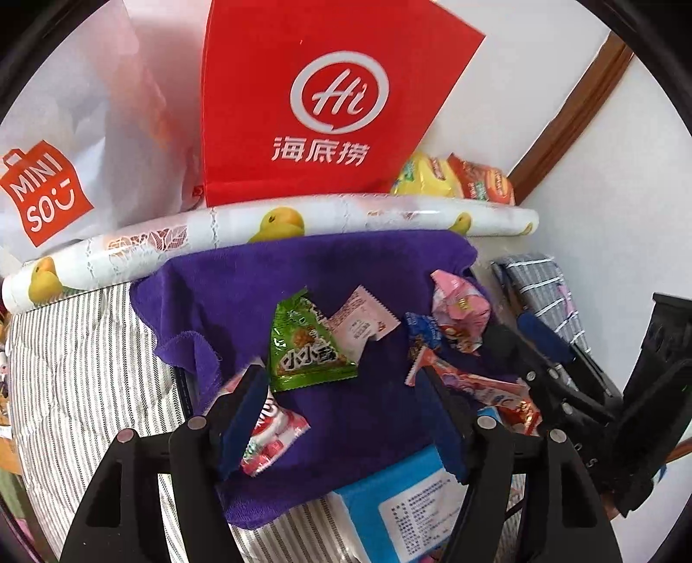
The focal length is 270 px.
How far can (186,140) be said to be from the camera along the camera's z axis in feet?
0.672

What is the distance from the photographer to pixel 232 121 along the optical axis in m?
0.168

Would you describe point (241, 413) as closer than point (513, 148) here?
Yes

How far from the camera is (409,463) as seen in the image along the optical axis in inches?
6.24

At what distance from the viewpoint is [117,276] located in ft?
0.568

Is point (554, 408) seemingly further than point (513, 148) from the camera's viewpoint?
No

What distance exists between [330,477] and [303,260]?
188mm

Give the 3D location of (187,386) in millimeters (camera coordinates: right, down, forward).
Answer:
(-115, 63, 167)

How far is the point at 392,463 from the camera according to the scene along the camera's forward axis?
0.163 meters

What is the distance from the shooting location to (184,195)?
9.18 inches

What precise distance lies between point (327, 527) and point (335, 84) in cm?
36.5

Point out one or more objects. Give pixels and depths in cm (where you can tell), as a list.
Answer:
- light blue pack (389, 494): 14.2 cm
- long red-pink packet (480, 388): 21.2 cm
- striped cloth (78, 360)
- pink wrapped snack (461, 308): 22.2 cm
- small blue packet (422, 331): 25.8 cm
- purple towel (242, 299): 22.5 cm

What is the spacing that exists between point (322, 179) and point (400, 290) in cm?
14.8

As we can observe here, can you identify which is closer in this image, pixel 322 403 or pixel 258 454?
pixel 258 454

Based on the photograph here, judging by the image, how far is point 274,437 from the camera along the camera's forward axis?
0.175 metres

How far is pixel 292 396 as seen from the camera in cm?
20.6

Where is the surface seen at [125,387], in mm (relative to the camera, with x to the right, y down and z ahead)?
(-186, 74, 164)

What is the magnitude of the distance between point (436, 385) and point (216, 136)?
237mm
